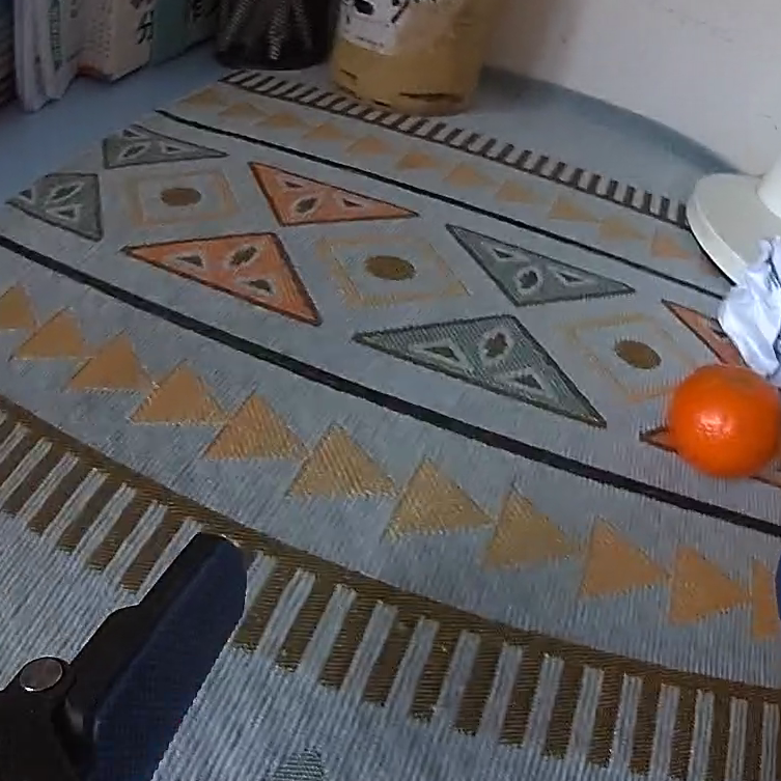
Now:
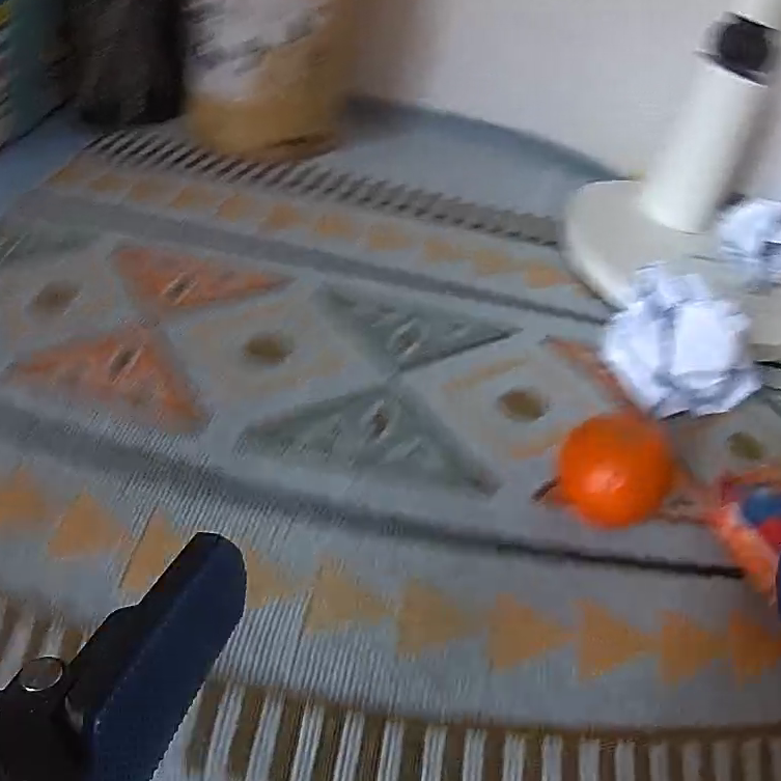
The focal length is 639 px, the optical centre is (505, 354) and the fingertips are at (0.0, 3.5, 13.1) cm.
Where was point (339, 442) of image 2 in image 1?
[452, 358]
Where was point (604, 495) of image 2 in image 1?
[711, 439]
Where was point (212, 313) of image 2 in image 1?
[335, 231]
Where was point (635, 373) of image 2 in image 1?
[747, 344]
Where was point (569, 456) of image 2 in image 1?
[680, 401]
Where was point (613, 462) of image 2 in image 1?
[723, 407]
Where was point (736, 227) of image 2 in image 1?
out of view
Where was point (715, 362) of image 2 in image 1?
out of view
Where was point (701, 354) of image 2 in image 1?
out of view
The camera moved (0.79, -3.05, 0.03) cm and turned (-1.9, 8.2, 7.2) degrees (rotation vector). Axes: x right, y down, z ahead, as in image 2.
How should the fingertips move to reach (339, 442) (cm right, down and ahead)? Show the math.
In image 1: (452, 358)
Lens distortion: small
With the camera's turn undone = (452, 358) rotated by (1.9, -8.2, -7.2) degrees = (358, 349)
Shift in y = 349 - 442 = -93 px
Pixels from centre = 349 - 354 = -5 px
Depth = (focal length * move down - pixels from centre * move ahead) / shift = (639 * (-3.05) - (-5) * 0.03) / (-93) = (-1948.95 - (-0.15)) / (-93) = -1948.8 / (-93) = 21.0 cm
Right of the camera ≈ -5.6 cm
Down from the camera ≈ 3.0 cm
Offset = (right, down, depth) - fingertips = (-5.6, 3.0, 21.0) - (0.0, 3.5, 13.1) = (-5.6, -0.5, 7.9) cm
Between the fingers? no
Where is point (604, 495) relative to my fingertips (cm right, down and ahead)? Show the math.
In image 1: (711, 439)
Lens distortion: small
With the camera's turn undone = (711, 439) rotated by (1.9, -8.2, -7.2) degrees = (621, 395)
Shift in y = 395 - 495 = -100 px
Pixels from centre = 395 - 354 = 41 px
Depth = (focal length * move down - pixels from centre * move ahead) / shift = (639 * (-3.05) - 41 * 0.03) / (-100) = (-1948.95 - 1.23) / (-100) = -1950.18 / (-100) = 19.5 cm
Right of the camera = (x - centre x) * depth / focal length = (604 - 505) * 19.5 / 639 = 3.0 cm
Down from the camera = (y - centre y) * depth / focal length = (495 - 354) * 19.5 / 639 = 4.3 cm
Offset = (right, down, depth) - fingertips = (3.0, 4.3, 19.5) - (0.0, 3.5, 13.1) = (3.0, 0.8, 6.4) cm
Between the fingers? no
